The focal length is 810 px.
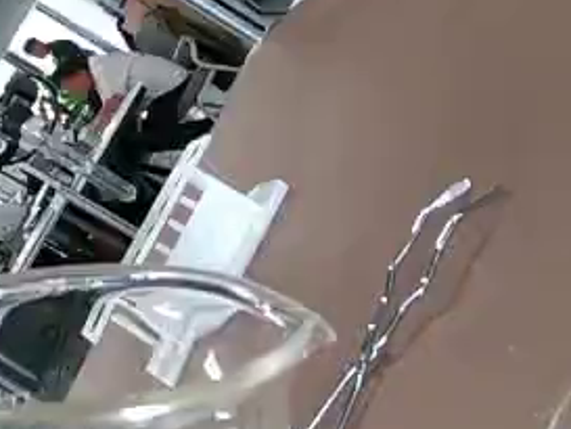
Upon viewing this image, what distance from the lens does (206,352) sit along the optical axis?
12.4 centimetres

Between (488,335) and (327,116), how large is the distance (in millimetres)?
442

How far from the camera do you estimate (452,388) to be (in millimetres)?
401

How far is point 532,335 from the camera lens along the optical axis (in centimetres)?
37.4

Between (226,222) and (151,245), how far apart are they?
7.7 cm

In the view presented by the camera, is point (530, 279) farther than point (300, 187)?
No

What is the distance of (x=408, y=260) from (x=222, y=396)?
42.3 centimetres

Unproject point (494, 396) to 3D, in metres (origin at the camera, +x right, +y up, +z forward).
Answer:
(0.090, -0.080, 0.373)

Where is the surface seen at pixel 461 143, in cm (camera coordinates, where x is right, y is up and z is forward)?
(10.9, 4.6, 53.3)

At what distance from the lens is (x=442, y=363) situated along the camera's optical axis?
42.0 cm

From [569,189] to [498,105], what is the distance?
123mm

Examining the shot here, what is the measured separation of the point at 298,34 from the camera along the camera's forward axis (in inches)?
44.78

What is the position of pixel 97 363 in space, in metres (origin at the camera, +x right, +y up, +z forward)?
(-0.030, -0.024, 0.128)

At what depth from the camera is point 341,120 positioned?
0.763 m

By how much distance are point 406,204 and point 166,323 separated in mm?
434

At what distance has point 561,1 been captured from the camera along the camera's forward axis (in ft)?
1.706

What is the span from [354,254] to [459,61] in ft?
0.525

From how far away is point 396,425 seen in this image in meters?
0.425

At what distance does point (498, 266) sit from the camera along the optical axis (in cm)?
42.2
